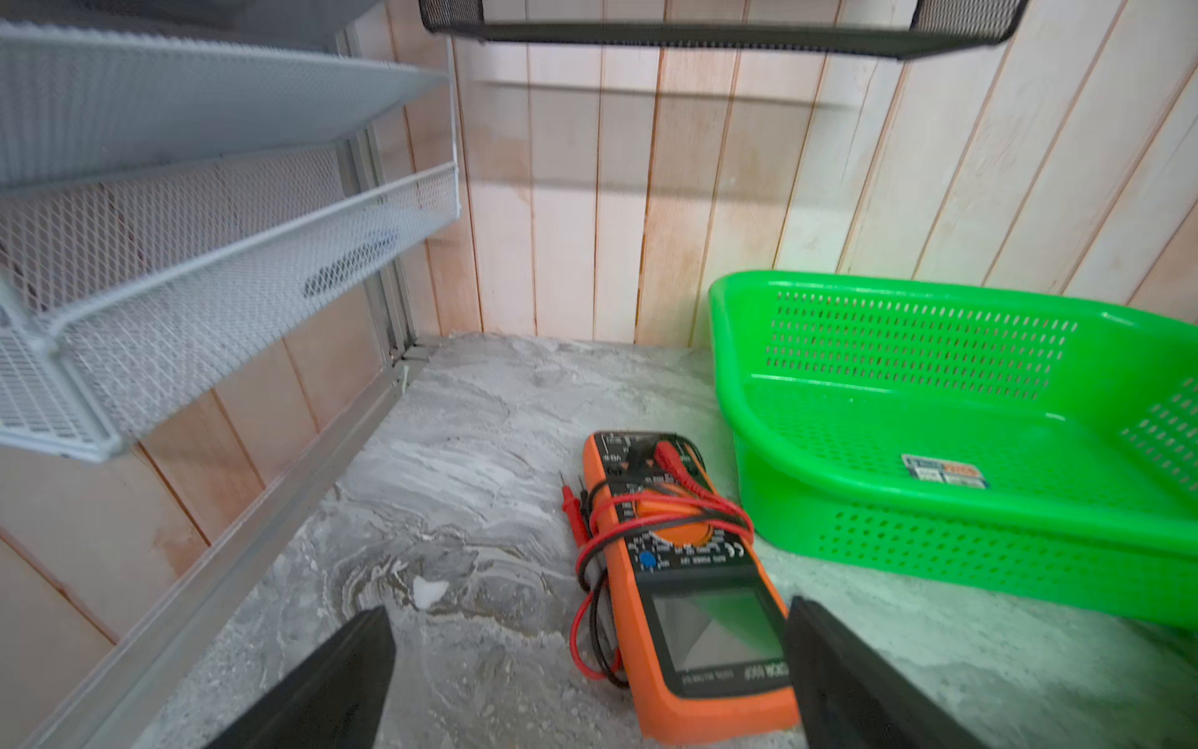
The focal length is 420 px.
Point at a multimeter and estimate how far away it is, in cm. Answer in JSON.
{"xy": [696, 604], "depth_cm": 19.3}
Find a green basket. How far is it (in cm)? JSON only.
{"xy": [871, 372], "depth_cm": 39.7}
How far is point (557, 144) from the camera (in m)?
0.40
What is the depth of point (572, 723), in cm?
19.4
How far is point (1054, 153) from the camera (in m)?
0.37
